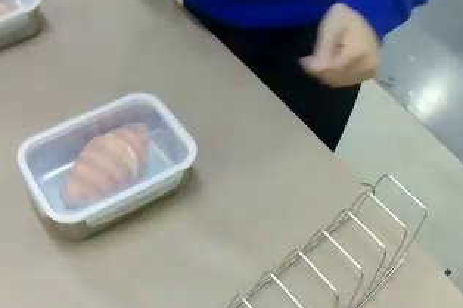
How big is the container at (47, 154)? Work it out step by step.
True span: about 20.1 cm
Opposite edges: (32, 200), (181, 125)
Span in pixels = sqrt((181 - 32)^2 + (200 - 125)^2) = 167 px
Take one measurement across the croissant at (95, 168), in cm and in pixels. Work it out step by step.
True span: about 11.8 cm
Opposite edges: (65, 184), (147, 143)
Span in pixels = sqrt((147 - 65)^2 + (184 - 143)^2) = 92 px
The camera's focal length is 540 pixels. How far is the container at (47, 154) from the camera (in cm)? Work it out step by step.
Distance from the camera = focal length * true span / span in pixels = 540 * 20.1 / 167 = 65.0 cm
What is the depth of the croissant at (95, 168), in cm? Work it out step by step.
Distance from the camera = focal length * true span / span in pixels = 540 * 11.8 / 92 = 69.3 cm
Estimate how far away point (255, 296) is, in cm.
57.3
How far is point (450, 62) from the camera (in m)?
2.223
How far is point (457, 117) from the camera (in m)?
2.015
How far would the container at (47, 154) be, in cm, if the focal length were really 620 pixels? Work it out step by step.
Distance from the camera = focal length * true span / span in pixels = 620 * 20.1 / 167 = 74.6 cm
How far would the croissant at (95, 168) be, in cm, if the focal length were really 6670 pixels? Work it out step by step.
Distance from the camera = focal length * true span / span in pixels = 6670 * 11.8 / 92 = 855.5 cm
